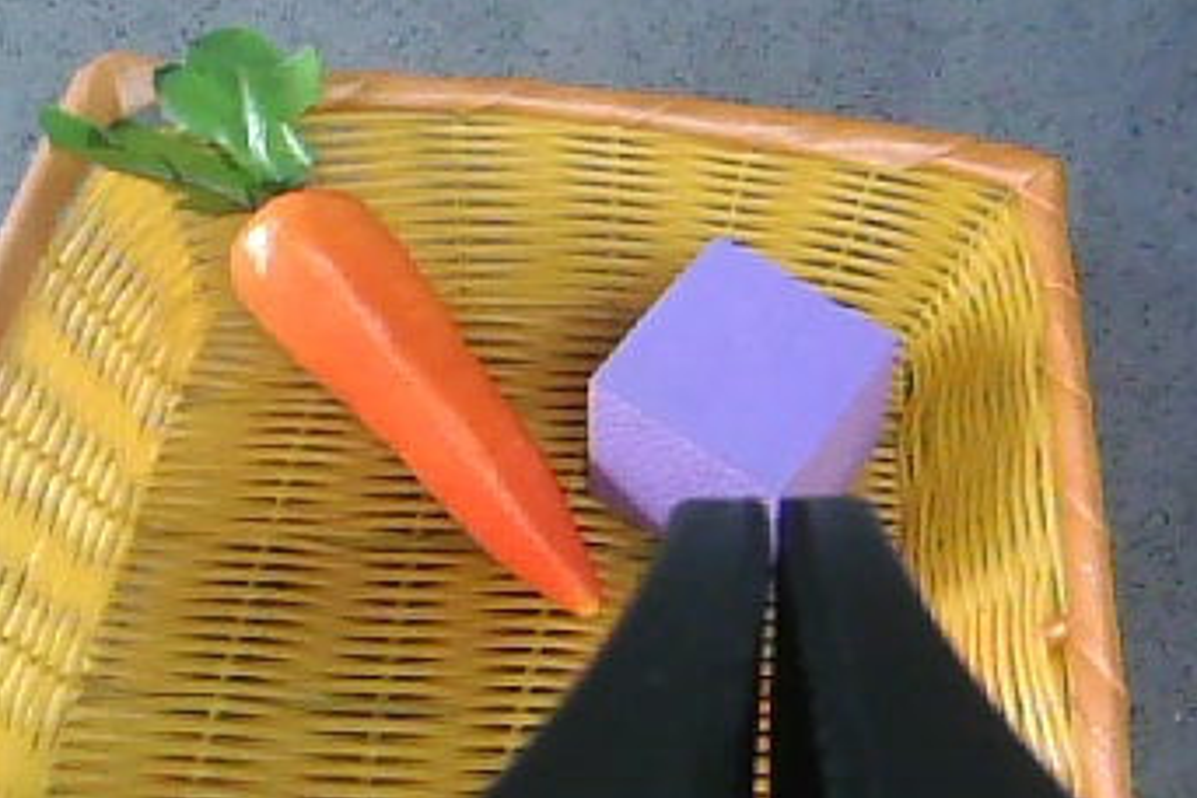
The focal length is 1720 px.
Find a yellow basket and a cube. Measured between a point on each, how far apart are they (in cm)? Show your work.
Yellow basket: at (169, 666), depth ≈ 44.4 cm
Cube: at (747, 386), depth ≈ 44.7 cm
Gap across the image ≈ 16.4 cm
Depth gap = 44.7 − 44.4 = 0.3 cm
Distance = √(gap across the image² + depth gap²) = √(16.4² + 0.3²) = 16.4 cm
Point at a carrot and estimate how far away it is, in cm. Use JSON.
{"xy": [327, 278], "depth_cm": 45.7}
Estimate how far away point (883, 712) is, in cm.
8.2
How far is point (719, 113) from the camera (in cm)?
50.8
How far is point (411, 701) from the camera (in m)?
0.449
